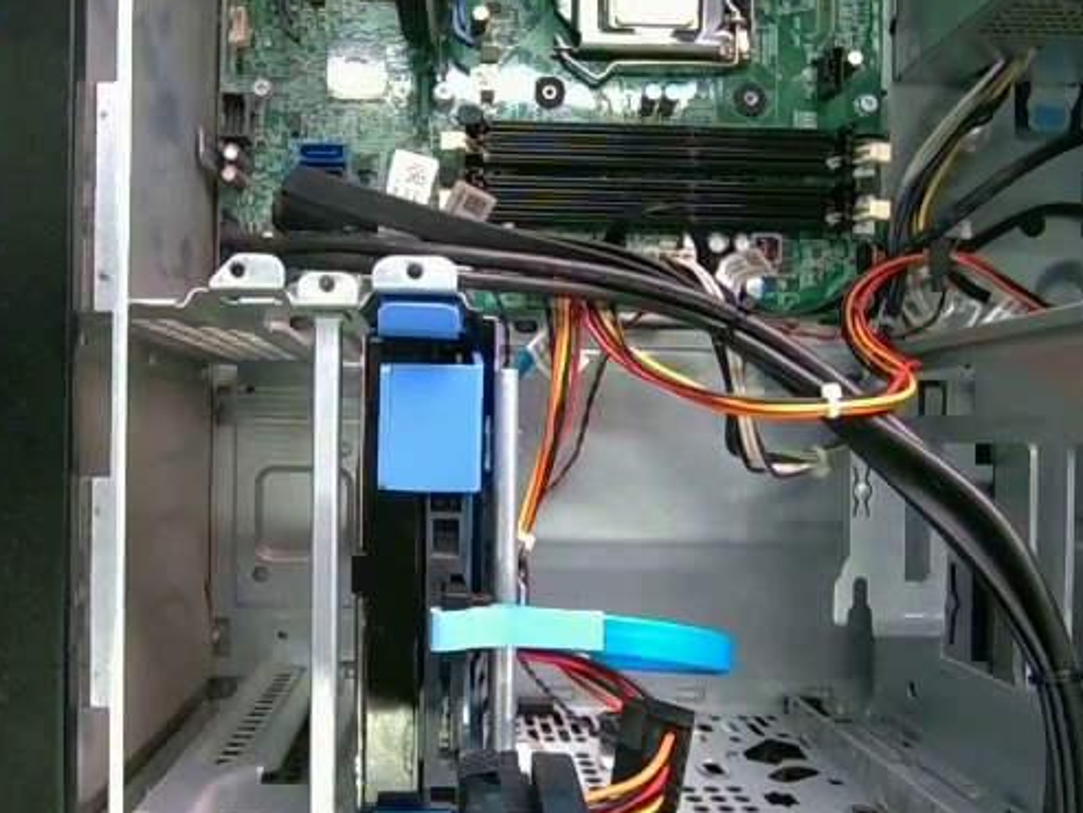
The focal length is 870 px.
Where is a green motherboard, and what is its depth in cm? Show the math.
Position in the image: (321, 69)
Opposite edges: (222, 65), (879, 65)
Size in the image = 879 - 222 = 657 px
True size ≈ 24.7 cm
Distance from the camera = focal length × true size / size in the image = 870 × 24.7 / 657 = 32.7 cm
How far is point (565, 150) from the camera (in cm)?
31.5
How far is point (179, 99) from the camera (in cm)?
27.9
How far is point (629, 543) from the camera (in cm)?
33.9
